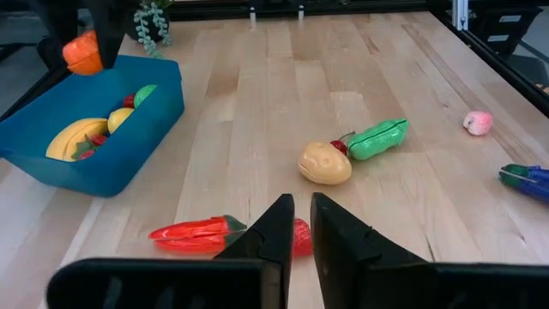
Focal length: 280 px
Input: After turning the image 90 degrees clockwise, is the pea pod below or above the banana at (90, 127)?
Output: below
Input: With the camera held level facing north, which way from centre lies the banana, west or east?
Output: west
